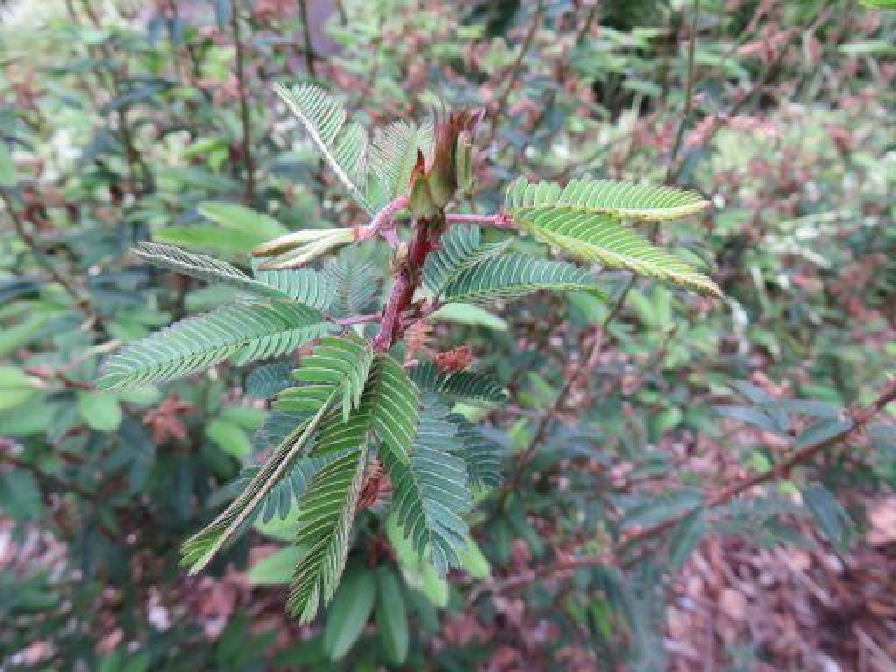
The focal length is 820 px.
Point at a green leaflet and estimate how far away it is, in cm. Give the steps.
Location: (310, 398)
Opposite edges: (191, 573), (361, 342)
Size in the image = sqrt((361 - 191)**2 + (573 - 342)**2) = 287 px
Actual size ~ 5.0 cm
Distance = focal length * actual size / size in the image = 820 * 5.0 / 287 = 14.3 cm
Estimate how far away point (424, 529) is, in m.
0.149
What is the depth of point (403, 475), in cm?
15.3
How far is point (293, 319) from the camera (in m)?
0.156
